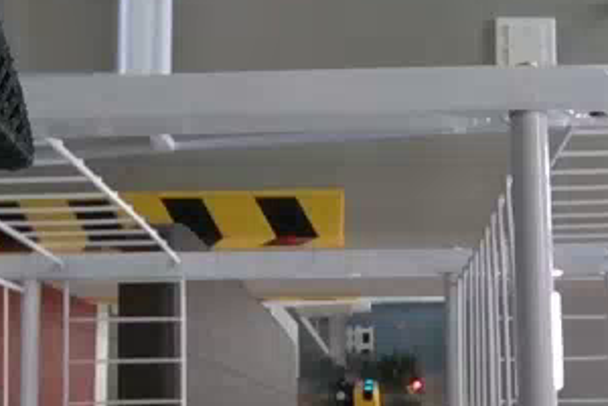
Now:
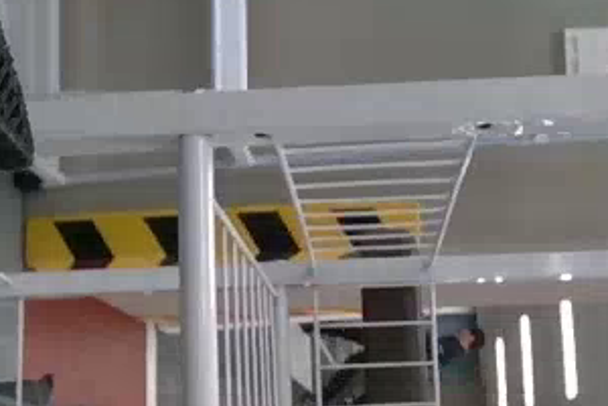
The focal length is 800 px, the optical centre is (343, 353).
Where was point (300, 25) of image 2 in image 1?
[237, 9]
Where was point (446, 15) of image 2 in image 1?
[385, 1]
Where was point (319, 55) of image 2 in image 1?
[255, 41]
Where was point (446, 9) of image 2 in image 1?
out of view
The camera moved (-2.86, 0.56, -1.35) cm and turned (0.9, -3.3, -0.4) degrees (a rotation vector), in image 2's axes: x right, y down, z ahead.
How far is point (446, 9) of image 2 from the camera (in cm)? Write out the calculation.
Match in image 1: out of view, so can't triangulate
Depth by eye ≈ 161.3 cm
